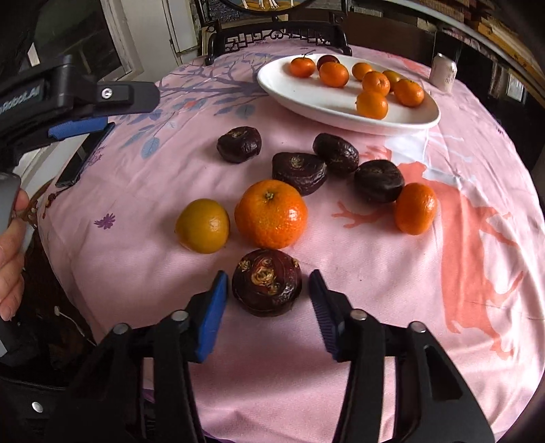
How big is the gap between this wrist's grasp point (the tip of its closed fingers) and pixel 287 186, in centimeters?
6.0

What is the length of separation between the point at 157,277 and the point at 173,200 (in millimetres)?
72

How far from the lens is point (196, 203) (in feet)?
0.42

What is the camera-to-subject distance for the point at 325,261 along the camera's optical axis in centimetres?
13.1

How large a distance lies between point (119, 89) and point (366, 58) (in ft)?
1.92

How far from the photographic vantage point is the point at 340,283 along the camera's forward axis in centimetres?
12.2

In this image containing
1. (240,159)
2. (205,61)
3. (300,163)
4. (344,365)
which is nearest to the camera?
(344,365)

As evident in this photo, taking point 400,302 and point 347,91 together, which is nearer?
point 400,302

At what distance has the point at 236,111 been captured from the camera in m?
0.24

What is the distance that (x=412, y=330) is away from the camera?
61 millimetres

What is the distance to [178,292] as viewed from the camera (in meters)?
0.12

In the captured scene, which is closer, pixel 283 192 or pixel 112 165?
pixel 283 192

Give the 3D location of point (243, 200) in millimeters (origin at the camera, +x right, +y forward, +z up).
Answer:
(-16, 126, 13)

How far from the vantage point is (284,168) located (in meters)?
0.15

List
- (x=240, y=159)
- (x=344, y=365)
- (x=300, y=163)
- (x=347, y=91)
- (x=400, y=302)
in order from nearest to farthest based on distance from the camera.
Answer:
(x=344, y=365) < (x=400, y=302) < (x=300, y=163) < (x=240, y=159) < (x=347, y=91)

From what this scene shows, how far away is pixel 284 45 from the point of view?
1.434 ft

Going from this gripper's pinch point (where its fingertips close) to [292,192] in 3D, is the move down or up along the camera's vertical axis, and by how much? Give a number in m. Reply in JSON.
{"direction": "up", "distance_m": 0.055}

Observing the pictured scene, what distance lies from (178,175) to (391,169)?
18.9 centimetres

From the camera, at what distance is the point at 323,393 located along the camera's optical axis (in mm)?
80

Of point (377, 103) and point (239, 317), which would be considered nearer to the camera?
point (239, 317)

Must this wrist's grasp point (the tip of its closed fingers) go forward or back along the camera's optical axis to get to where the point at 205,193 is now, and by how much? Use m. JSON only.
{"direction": "forward", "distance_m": 0.043}

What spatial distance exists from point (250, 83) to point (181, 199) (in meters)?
0.25

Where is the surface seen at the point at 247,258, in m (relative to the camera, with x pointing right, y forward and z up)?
(-0.013, 0.118, -0.021)

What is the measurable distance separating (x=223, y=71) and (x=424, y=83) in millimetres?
454

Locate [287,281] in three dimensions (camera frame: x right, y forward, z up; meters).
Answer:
(0.009, 0.108, -0.031)

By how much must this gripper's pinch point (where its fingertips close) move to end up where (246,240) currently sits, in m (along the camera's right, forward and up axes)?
(-0.015, 0.000, 0.025)

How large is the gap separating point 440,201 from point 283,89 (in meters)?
0.23
